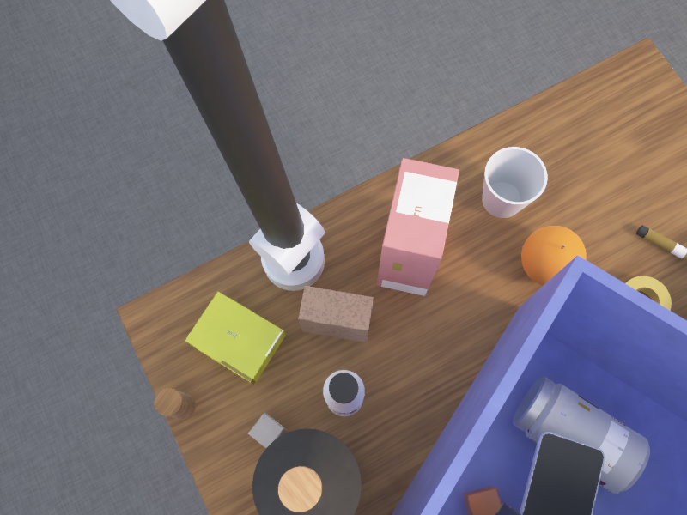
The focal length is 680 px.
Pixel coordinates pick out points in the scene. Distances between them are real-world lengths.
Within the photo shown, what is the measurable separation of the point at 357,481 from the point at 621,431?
33.2cm

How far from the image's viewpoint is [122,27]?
5.466 feet

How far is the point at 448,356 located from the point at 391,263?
157 mm

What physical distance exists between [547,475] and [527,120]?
0.451m

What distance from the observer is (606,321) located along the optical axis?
67.1 cm

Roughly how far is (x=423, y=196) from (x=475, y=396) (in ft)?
0.689

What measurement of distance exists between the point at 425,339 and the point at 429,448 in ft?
0.413

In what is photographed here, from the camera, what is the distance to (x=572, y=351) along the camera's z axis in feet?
2.639

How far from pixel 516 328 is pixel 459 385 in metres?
0.122

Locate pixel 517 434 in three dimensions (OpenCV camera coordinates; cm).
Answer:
(19.9, 20.3, 77.8)

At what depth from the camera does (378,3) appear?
167.9 centimetres

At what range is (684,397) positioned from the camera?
0.720 m

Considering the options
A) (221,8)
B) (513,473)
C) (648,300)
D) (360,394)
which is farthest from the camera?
(513,473)

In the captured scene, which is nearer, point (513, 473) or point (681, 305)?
point (513, 473)

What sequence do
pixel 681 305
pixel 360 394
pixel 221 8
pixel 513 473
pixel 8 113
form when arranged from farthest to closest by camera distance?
pixel 8 113 > pixel 681 305 > pixel 513 473 > pixel 360 394 > pixel 221 8

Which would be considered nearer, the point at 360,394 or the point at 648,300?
the point at 648,300

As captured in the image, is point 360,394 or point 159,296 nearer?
point 360,394

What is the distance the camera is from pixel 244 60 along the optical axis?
17.77 inches

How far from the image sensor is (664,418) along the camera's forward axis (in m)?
0.781

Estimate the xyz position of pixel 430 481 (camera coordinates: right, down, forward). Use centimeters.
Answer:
(7.9, 20.4, 61.9)

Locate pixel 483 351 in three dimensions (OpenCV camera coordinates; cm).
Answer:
(16.6, 11.2, 80.8)

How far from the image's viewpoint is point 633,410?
784mm

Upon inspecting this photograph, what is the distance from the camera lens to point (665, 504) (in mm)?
755
